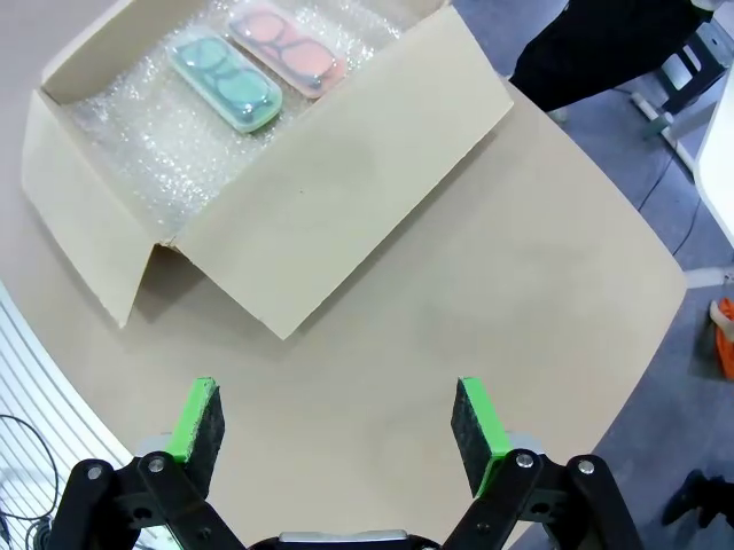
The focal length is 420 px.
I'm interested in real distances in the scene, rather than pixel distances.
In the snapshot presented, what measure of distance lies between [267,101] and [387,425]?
13.65 inches

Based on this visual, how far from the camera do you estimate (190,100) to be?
0.395m

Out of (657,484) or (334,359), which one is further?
(657,484)

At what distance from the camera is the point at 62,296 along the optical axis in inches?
14.78

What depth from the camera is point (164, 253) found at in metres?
0.390

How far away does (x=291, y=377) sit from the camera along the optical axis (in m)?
0.390

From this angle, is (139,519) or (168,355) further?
(168,355)

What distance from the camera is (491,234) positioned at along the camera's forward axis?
41.9cm

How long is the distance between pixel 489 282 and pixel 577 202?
152 millimetres

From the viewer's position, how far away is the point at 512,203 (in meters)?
0.425

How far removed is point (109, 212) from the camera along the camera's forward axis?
0.961 feet

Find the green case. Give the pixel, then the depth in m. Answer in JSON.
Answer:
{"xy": [226, 80], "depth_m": 0.377}

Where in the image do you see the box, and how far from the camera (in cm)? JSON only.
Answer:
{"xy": [334, 172], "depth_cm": 33.6}

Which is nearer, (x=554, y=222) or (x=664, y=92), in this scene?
(x=554, y=222)

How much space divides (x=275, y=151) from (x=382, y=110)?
0.330 ft

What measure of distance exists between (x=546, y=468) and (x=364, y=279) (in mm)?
319

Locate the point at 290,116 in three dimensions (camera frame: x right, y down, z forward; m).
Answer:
(-0.080, -0.174, 0.403)

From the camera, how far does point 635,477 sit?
53.28 inches

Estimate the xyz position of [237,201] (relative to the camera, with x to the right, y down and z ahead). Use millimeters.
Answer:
(-101, -64, 309)
